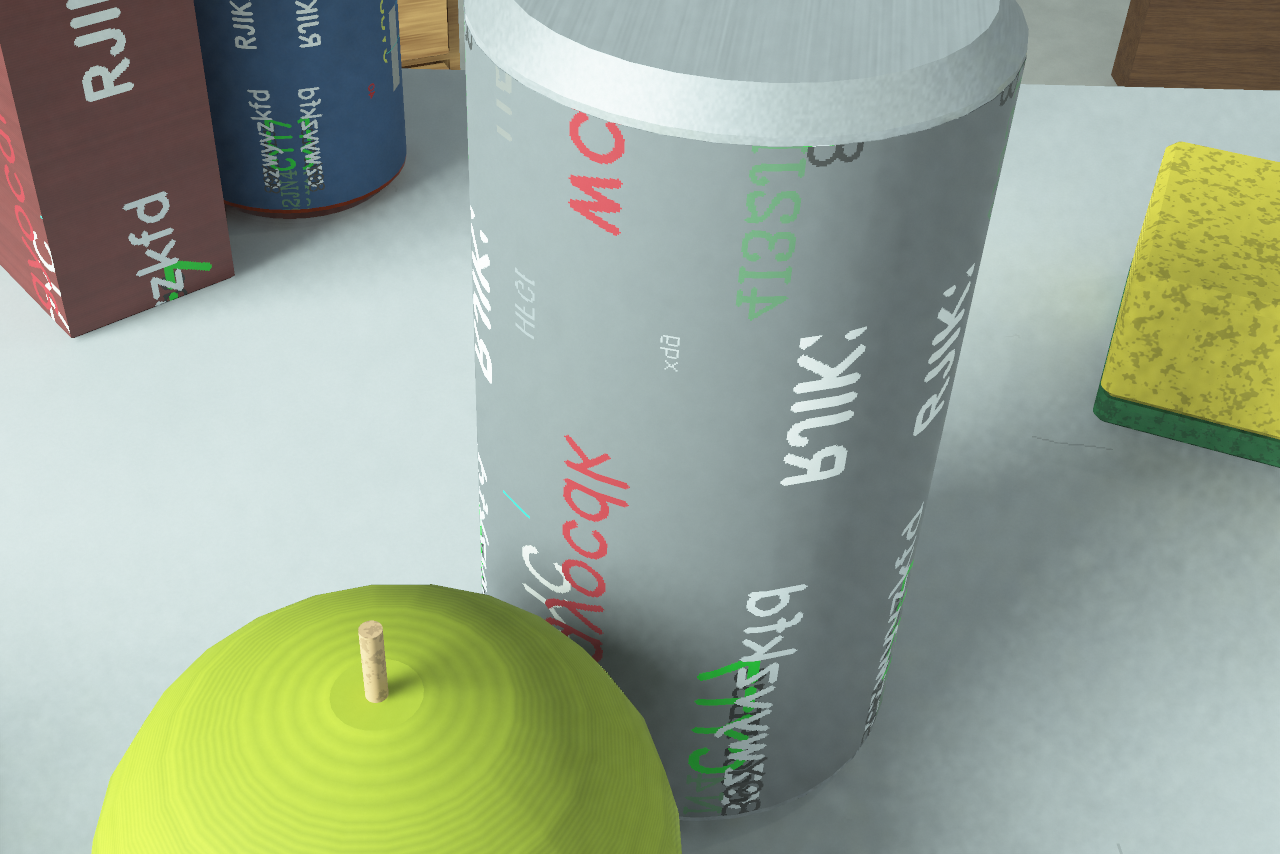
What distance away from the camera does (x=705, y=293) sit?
0.538 feet

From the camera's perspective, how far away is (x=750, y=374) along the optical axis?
0.171 m

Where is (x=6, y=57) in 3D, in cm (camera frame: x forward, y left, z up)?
(27.4, 11.5, 6.7)

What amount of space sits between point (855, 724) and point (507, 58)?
4.60 inches

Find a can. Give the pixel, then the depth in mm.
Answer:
(726, 345), 168 mm

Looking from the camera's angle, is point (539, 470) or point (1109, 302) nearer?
point (539, 470)

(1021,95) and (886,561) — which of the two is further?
(1021,95)

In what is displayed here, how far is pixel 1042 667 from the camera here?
0.256 meters

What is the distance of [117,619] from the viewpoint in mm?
255

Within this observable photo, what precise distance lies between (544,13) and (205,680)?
0.273 feet

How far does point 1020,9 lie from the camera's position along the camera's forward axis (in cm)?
17.8

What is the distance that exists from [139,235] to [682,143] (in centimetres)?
19.3

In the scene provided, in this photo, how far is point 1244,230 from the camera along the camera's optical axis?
30.1 cm

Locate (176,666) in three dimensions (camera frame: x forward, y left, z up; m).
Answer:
(0.248, 0.076, -0.039)

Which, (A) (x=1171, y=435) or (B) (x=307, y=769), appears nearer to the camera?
(B) (x=307, y=769)

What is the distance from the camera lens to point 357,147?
0.347m

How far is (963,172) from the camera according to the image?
0.166 metres
